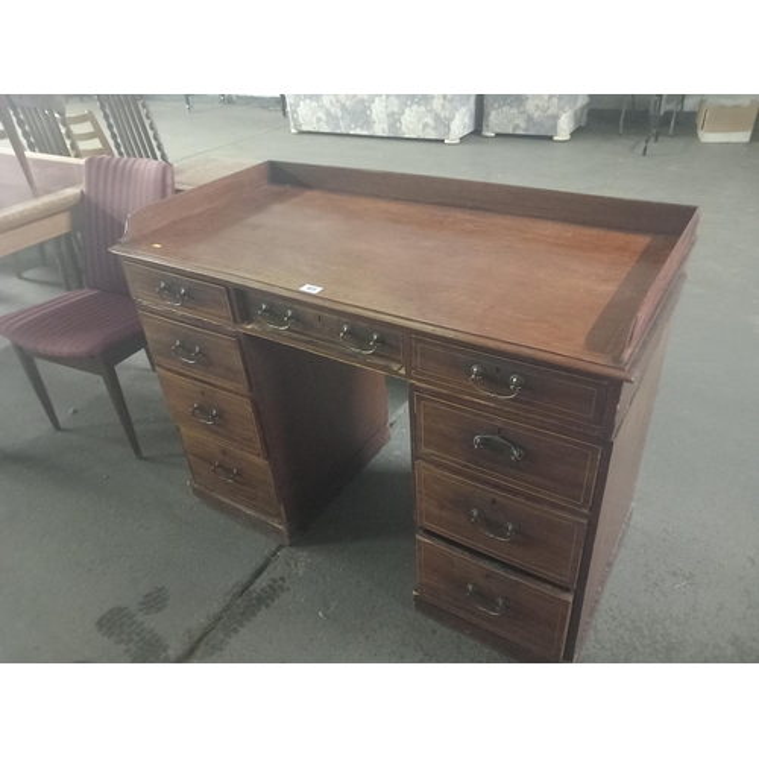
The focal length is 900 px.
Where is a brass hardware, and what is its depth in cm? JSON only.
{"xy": [480, 375], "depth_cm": 172.0}
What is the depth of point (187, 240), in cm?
214.8
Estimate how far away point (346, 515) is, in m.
2.536
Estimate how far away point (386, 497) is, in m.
2.591
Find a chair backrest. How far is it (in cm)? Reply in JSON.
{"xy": [114, 210], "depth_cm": 275.7}
